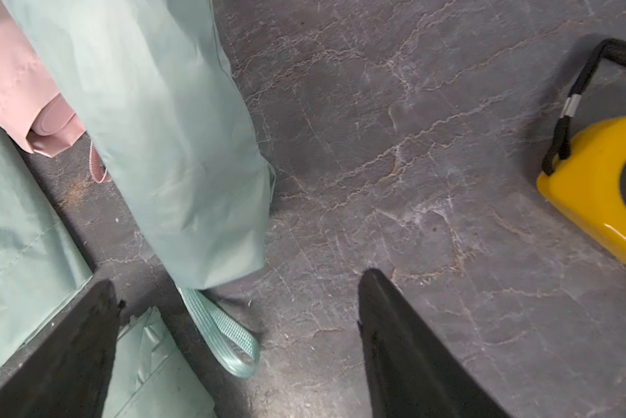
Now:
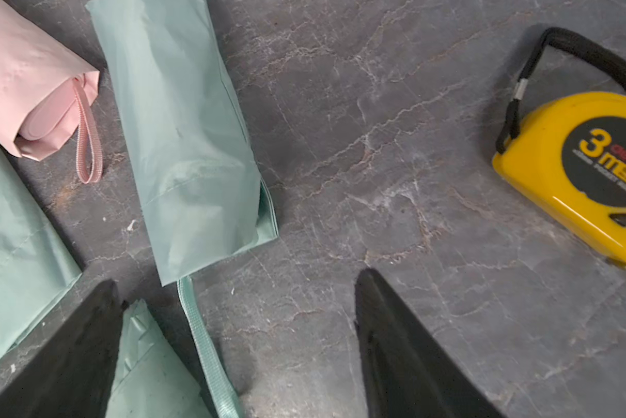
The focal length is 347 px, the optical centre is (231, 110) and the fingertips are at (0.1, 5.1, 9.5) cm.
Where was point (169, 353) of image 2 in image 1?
[183, 365]
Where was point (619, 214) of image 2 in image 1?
out of view
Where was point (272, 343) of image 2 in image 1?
[290, 360]
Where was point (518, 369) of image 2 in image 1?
[556, 405]
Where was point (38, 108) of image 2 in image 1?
[52, 103]
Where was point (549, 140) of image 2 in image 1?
[605, 163]
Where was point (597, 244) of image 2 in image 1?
out of view
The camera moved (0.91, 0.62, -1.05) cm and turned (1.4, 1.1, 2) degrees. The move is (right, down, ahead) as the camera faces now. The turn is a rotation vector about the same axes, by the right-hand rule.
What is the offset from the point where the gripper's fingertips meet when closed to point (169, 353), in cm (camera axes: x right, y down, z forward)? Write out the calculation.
Match in image 1: (183, 365)
Lens distortion: small
Without the rotation = (183, 365) rotated by (-1.4, -1.1, -2) degrees = (185, 381)
Disparity in y = 381 - 353 = 28 px
Pixels from centre = 381 - 110 = 271 px
Depth = (focal length * move down - pixels from centre * move ahead) / disparity = (347 * 0.62 - 271 * (-1.05)) / 28 = (215.14 - (-284.55)) / 28 = 499.69 / 28 = 17.8 cm
Right of the camera: about -3.2 cm
Down from the camera: about 11.6 cm
Offset = (right, down, depth) - fingertips = (-3.2, 11.6, 17.8) - (0.1, 5.1, 9.5) = (-3.3, 6.5, 8.3) cm
Between the fingers? no
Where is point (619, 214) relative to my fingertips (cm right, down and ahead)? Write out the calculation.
Match in image 1: out of view, so can't triangulate
Estimated depth: about 14.1 cm
Right of the camera: about 15.8 cm
Down from the camera: about 4.0 cm
Offset = (right, down, depth) - fingertips = (15.8, 4.0, 14.1) - (0.1, 5.1, 9.5) = (15.7, -1.1, 4.6) cm
Between the fingers? no
